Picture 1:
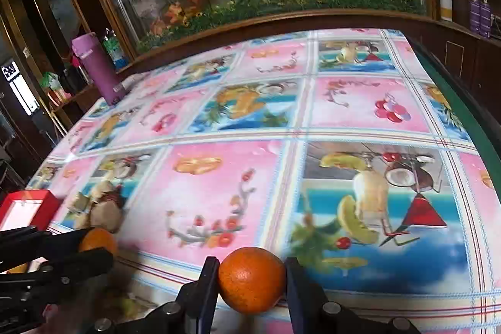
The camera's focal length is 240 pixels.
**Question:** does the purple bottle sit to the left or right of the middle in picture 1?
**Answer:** Left.

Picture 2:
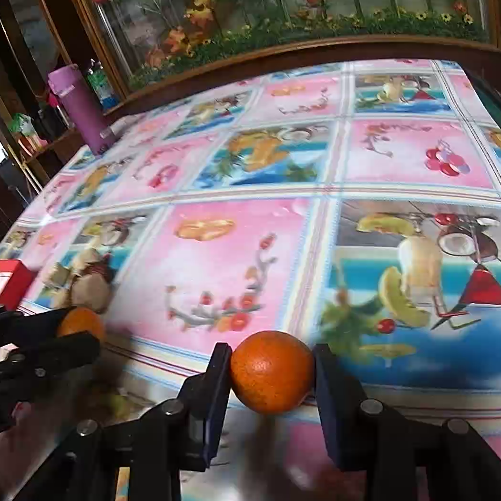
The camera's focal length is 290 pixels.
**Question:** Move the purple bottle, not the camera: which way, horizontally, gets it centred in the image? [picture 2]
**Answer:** Right.

